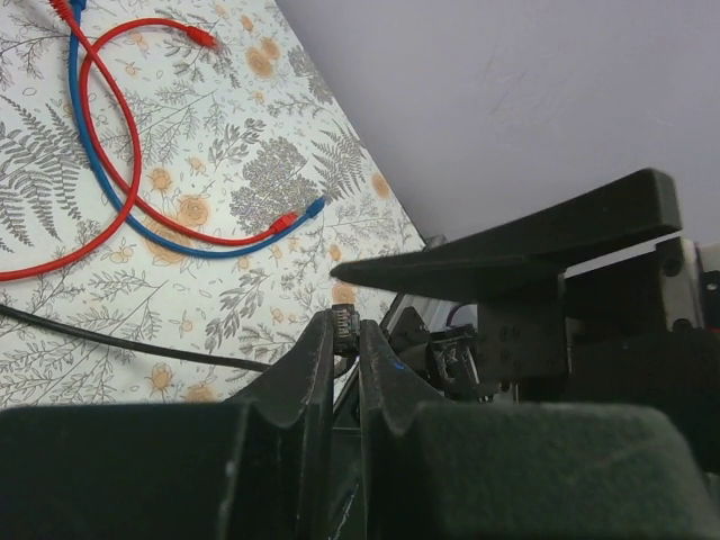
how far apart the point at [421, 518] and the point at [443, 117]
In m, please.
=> 0.658 m
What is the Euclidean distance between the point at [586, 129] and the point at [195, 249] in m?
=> 0.508 m
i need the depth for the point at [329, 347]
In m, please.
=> 0.116 m
